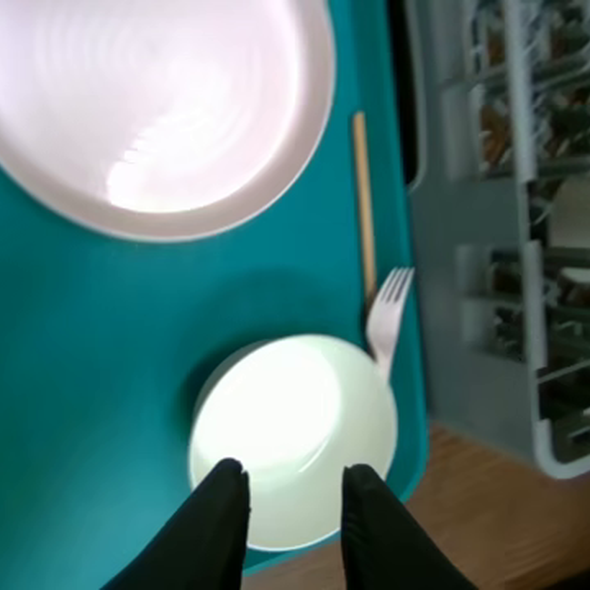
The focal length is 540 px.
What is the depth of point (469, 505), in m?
0.403
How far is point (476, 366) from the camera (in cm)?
30.8
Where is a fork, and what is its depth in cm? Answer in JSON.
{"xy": [387, 305], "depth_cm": 33.0}
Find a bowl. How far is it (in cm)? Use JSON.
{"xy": [148, 104], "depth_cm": 27.4}
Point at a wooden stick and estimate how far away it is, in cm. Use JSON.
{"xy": [358, 117], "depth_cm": 31.9}
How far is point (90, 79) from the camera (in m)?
0.262
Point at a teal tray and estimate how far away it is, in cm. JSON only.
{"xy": [23, 336], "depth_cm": 27.1}
